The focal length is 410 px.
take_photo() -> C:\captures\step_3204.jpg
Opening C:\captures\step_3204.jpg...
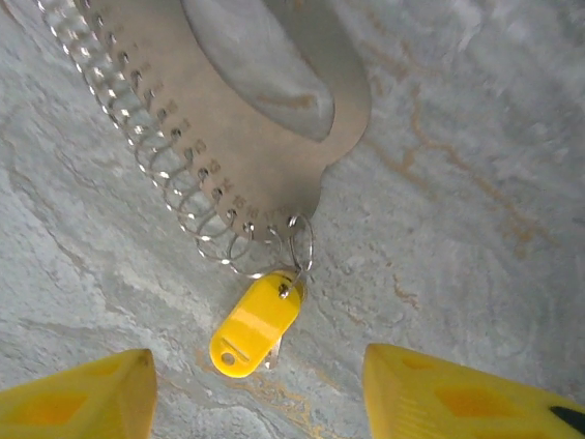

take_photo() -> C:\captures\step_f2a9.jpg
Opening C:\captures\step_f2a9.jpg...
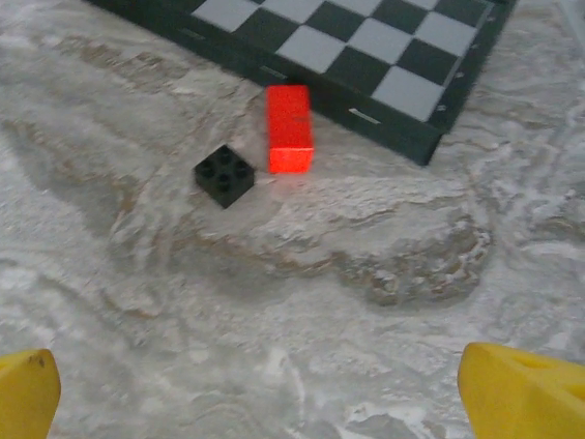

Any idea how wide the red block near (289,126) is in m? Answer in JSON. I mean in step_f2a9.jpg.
{"estimate_m": 0.031}
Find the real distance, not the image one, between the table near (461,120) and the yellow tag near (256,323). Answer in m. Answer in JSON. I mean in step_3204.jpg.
{"estimate_m": 0.112}
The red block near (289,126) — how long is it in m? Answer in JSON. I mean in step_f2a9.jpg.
{"estimate_m": 0.067}
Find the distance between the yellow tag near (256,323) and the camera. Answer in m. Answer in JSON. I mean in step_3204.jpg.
{"estimate_m": 0.164}
